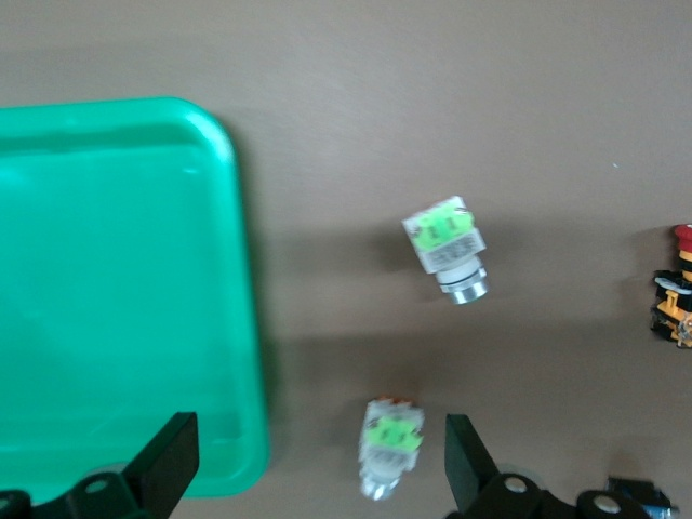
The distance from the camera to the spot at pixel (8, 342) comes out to 12 inches.
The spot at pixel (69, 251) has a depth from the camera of 12 inches.
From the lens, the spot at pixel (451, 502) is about 13 inches away.
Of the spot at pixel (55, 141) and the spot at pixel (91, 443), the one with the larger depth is the spot at pixel (91, 443).
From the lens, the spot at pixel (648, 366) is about 12 inches away.
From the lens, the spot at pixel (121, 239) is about 11 inches away.
